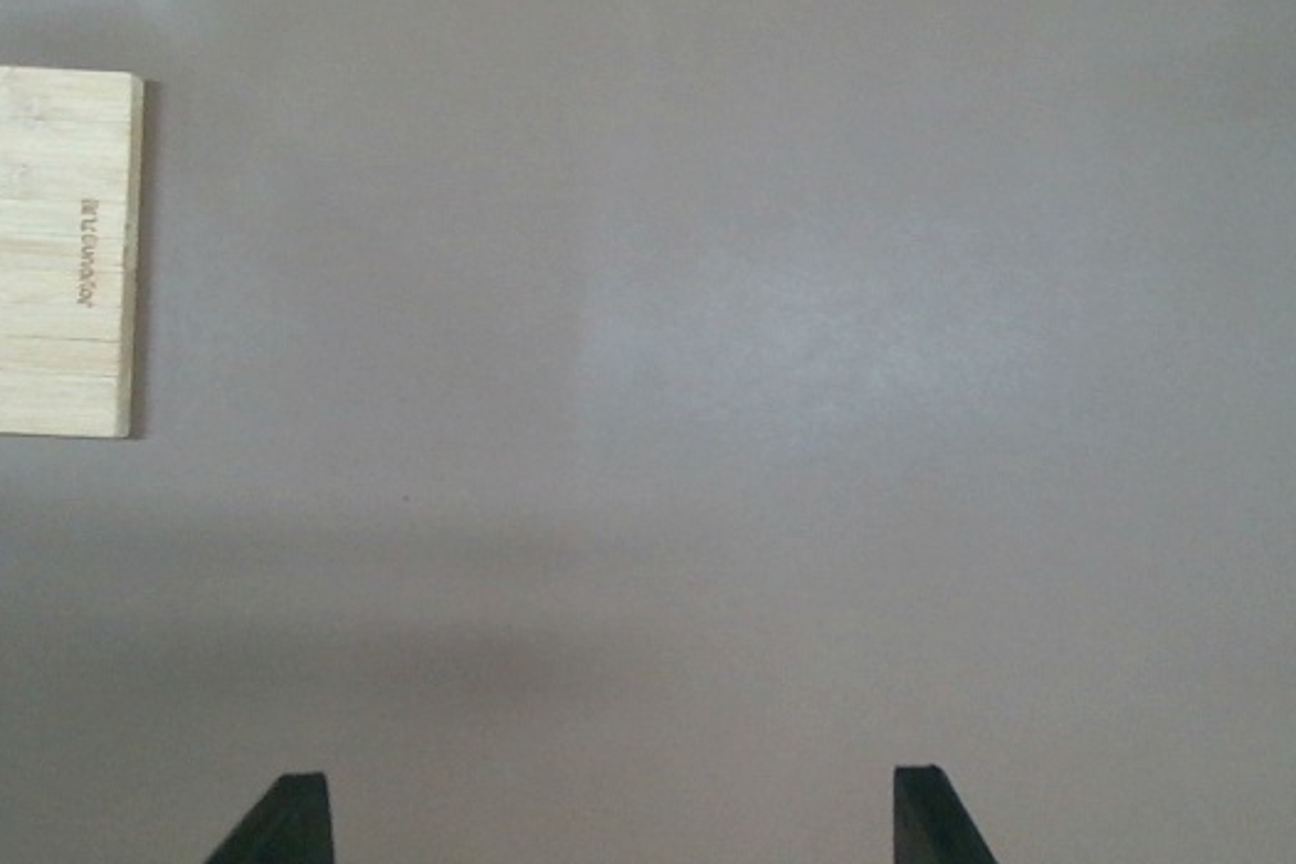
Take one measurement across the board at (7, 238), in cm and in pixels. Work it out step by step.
Actual size ≈ 23.5 cm
Endpoints: (0, 431), (14, 68)
Apparent size = √((14 - 0)² + (431 - 68)²) = 363 px
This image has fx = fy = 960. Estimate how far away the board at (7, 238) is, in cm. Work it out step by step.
Distance from the camera = focal length · actual size / apparent size = 960 · 23.5 / 363 = 62.1 cm
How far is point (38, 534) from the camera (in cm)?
63.3
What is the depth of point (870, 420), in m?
0.64
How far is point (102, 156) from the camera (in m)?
0.61
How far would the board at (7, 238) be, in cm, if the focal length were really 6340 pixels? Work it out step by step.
Distance from the camera = focal length · actual size / apparent size = 6340 · 23.5 / 363 = 410.4 cm
